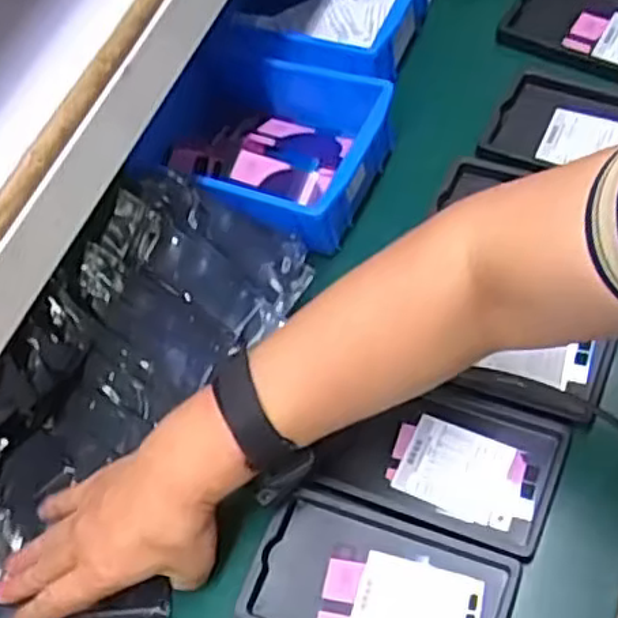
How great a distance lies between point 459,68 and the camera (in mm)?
922

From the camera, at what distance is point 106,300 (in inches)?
23.52

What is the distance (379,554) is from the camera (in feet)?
1.62

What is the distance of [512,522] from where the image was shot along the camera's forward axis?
1.607 ft

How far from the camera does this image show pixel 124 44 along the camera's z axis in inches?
18.08

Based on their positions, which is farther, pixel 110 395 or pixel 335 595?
pixel 110 395

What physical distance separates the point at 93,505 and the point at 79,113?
222mm

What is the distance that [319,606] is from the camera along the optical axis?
1.596 ft

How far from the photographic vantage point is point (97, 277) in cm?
60.4

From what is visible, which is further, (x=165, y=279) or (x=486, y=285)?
(x=165, y=279)

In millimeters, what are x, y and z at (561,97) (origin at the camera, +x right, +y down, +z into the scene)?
(205, -171, 648)

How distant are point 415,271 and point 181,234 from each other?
231 millimetres

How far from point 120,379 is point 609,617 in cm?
36.3

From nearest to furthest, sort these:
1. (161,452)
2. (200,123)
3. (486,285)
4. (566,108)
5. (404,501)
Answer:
(486,285) < (161,452) < (404,501) < (566,108) < (200,123)

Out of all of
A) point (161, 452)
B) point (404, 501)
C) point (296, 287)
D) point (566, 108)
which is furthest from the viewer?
point (566, 108)

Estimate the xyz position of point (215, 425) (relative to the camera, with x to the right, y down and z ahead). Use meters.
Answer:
(-0.051, 0.064, 0.439)

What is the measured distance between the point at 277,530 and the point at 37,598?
0.489 ft

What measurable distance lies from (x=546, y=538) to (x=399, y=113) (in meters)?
0.62

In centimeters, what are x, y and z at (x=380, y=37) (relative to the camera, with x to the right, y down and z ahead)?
(5.8, -21.7, 65.7)

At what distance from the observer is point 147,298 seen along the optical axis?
589 mm

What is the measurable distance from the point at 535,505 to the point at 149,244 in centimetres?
33.0

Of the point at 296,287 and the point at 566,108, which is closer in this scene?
the point at 296,287

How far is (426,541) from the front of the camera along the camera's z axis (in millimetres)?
491
